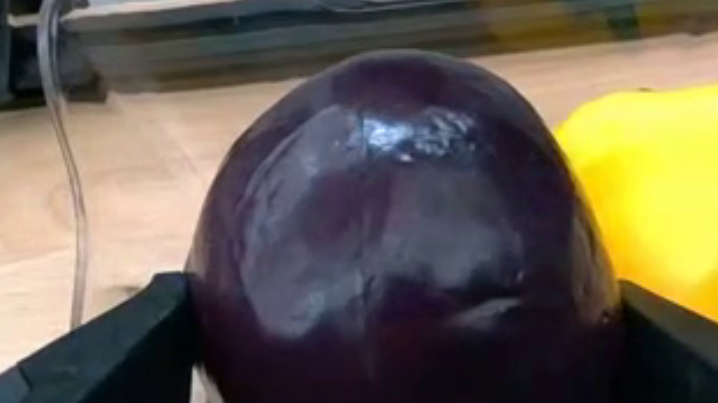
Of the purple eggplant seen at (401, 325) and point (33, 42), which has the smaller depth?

The purple eggplant seen at (401, 325).

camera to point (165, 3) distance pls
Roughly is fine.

Roughly 25 centimetres.

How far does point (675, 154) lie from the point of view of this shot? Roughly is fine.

Roughly 15 centimetres.

